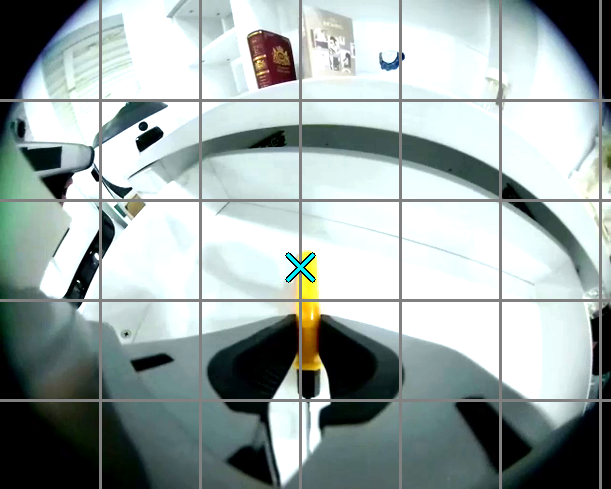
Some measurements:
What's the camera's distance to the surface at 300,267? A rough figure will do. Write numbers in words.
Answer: one hundred twenty-seven millimetres
